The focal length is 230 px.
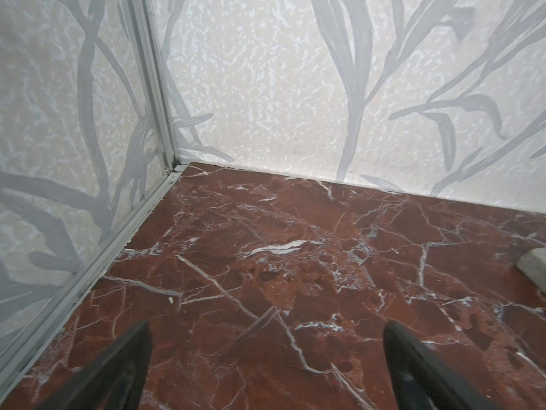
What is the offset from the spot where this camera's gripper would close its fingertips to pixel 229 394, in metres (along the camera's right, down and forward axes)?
(-0.039, 0.114, 0.120)

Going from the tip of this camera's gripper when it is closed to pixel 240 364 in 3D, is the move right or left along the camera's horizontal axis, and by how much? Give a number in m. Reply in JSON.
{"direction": "left", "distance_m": 0.031}

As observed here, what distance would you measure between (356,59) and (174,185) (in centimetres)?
38.5

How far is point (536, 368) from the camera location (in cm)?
25.3

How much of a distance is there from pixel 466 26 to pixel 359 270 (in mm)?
379

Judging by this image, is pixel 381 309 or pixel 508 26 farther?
pixel 508 26

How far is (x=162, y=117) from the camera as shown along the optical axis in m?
0.468

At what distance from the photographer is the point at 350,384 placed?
0.746 feet

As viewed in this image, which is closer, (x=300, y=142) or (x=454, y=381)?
(x=454, y=381)

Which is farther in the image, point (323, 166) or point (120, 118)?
point (323, 166)

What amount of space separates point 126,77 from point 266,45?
0.810 feet

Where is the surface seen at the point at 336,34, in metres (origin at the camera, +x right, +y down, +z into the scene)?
(0.104, -0.260, 0.376)

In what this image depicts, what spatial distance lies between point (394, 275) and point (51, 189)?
475 mm

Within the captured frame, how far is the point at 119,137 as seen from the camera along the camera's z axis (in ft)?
1.301

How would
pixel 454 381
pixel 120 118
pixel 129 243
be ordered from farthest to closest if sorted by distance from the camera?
1. pixel 120 118
2. pixel 129 243
3. pixel 454 381

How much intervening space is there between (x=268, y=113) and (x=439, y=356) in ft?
1.411

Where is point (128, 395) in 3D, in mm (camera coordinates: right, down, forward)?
(-51, 63, 81)

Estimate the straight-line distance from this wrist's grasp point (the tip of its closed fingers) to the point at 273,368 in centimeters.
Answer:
17.2

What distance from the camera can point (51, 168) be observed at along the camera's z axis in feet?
0.960

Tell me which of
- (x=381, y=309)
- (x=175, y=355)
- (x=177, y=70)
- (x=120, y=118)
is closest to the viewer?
(x=175, y=355)

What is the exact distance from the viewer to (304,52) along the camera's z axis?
395 millimetres

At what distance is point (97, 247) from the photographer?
0.377 metres

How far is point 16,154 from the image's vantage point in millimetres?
254

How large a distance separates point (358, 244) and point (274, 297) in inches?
6.30

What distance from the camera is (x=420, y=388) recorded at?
0.240ft

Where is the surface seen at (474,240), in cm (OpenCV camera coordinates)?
(33.9, 5.6, 39.2)

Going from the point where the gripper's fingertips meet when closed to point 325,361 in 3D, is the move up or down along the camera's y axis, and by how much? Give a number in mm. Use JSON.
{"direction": "down", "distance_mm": 101}
